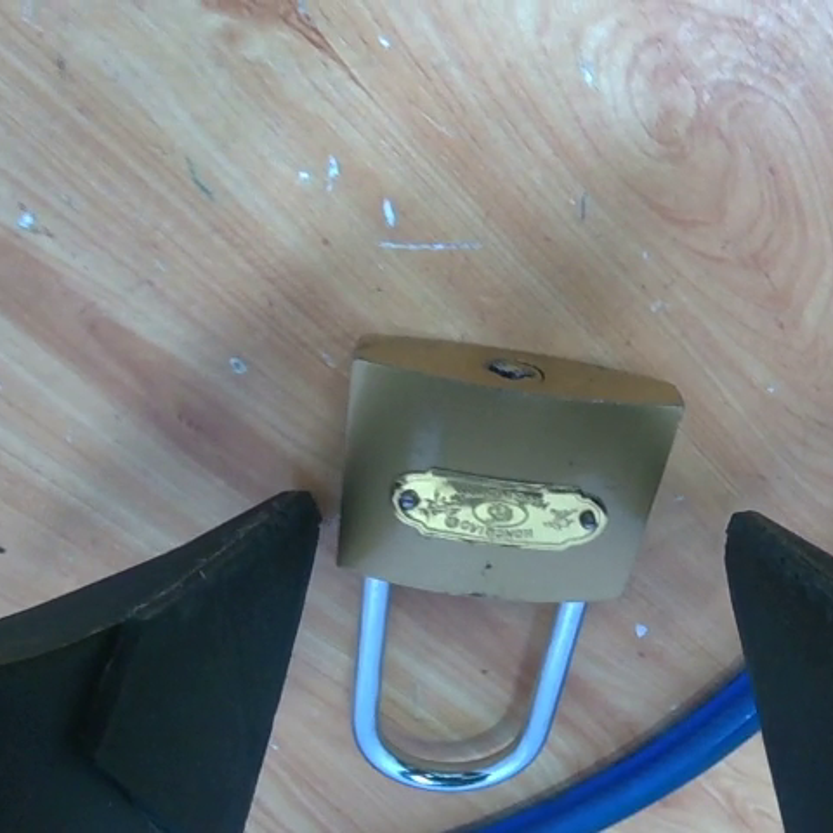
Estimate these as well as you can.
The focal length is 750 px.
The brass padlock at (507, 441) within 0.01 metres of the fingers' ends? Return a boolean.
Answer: false
